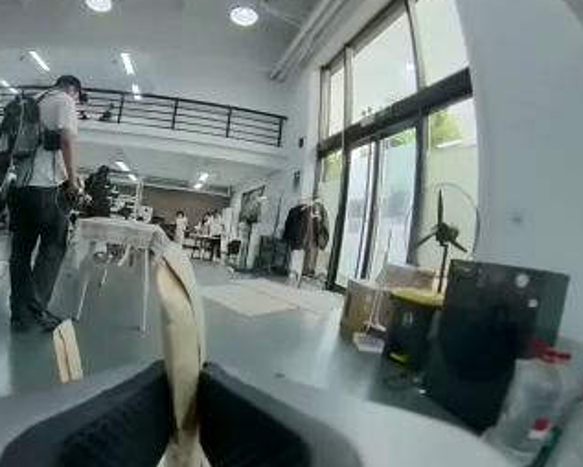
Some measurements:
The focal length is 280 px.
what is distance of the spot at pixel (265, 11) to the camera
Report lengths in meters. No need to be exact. 4.95 m or so.
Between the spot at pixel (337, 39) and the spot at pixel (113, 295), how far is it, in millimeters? That's roughly 5372 mm.
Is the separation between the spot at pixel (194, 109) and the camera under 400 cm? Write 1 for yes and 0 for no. 0
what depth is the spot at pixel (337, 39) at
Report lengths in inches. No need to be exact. It's about 181 in away.
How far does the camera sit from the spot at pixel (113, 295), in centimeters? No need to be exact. That's 220 cm.
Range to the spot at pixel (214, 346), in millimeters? The spot at pixel (214, 346) sits about 1729 mm away.
